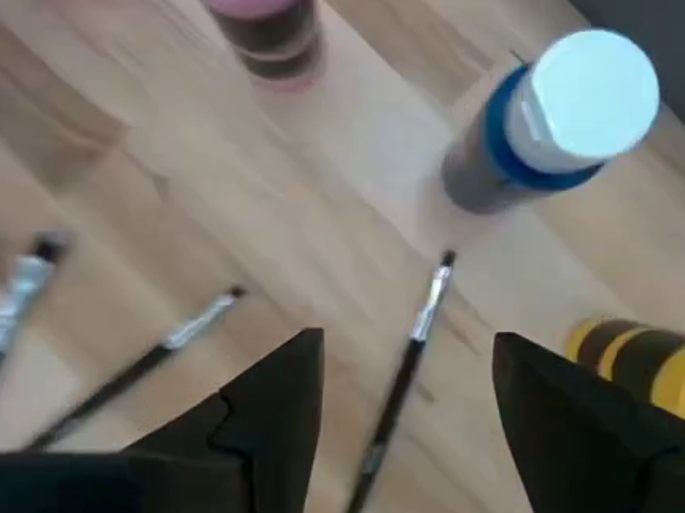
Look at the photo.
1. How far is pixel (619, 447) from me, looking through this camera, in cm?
I'd estimate 6.1 centimetres.
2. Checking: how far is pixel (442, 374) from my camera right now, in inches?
About 8.1 inches from the camera.
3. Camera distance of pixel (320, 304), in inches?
Pixel (320, 304) sits about 8.2 inches away.
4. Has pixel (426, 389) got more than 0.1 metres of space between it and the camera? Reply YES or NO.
YES
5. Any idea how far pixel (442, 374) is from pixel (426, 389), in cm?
My estimate is 0.9 centimetres.
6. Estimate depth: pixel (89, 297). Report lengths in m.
Maybe 0.211 metres.
